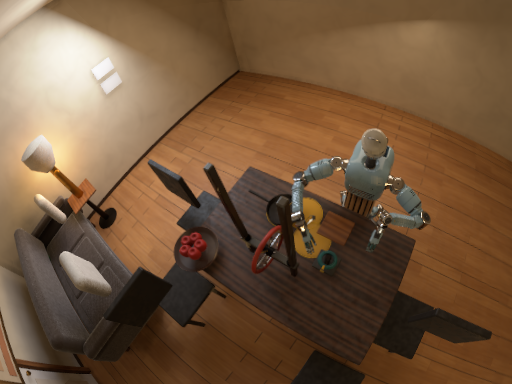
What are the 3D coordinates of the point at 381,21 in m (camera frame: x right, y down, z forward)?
(1.653, -2.246, 2.363)

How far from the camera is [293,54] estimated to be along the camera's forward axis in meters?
3.676

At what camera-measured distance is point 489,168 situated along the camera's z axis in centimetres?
234.9

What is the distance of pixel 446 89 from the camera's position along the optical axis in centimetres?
246.1

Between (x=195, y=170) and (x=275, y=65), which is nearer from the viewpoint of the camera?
(x=195, y=170)

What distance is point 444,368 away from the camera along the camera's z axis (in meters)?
1.352

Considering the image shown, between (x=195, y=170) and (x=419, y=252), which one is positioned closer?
(x=419, y=252)

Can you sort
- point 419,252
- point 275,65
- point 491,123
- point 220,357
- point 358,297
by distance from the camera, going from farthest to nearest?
point 275,65
point 491,123
point 419,252
point 220,357
point 358,297

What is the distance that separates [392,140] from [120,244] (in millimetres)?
3905

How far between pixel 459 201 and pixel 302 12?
3.387 m

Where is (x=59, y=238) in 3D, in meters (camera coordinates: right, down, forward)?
(-2.597, 0.614, 2.452)

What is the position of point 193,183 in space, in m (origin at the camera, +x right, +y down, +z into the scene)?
(-0.823, -0.112, 3.140)

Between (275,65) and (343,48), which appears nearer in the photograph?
(343,48)

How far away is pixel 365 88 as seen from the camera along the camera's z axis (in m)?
3.384

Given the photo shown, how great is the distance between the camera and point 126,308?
1.341 m

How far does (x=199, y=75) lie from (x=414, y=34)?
3.476m

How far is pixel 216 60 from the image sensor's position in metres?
4.043

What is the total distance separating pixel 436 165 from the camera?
8.461ft

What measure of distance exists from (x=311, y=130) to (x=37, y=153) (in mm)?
3435

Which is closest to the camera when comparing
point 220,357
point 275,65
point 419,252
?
point 220,357

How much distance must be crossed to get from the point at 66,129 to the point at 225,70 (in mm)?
3105

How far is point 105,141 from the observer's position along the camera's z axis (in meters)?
2.976

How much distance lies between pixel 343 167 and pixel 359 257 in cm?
61.4
